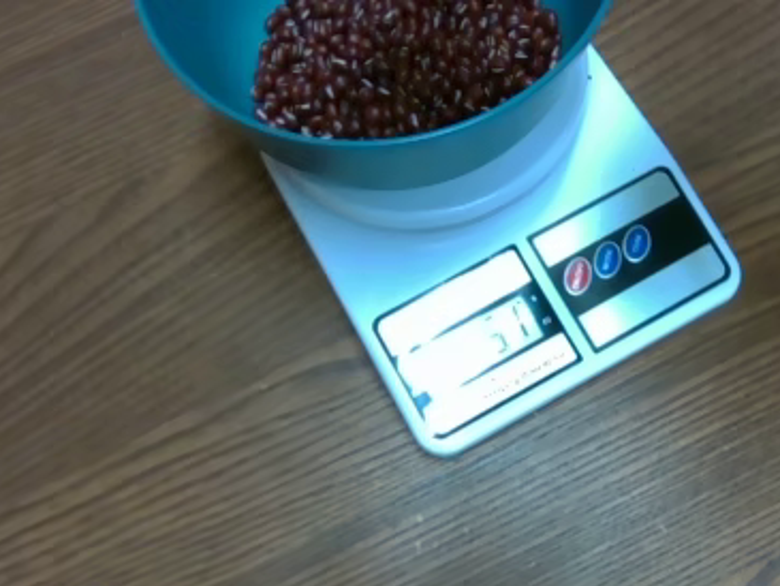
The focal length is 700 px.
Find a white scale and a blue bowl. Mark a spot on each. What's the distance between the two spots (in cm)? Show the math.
White scale: pixel (513, 274), depth ≈ 28.4 cm
Blue bowl: pixel (204, 33), depth ≈ 25.7 cm
Gap across the image ≈ 14.5 cm
Depth gap = 28.4 - 25.7 = 2.7 cm
Straight-line distance = √(gap across the image² + depth gap²) = √(14.5² + 2.7²) = 14.7 cm
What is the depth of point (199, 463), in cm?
29.1
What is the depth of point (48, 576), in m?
0.28
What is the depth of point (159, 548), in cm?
28.3
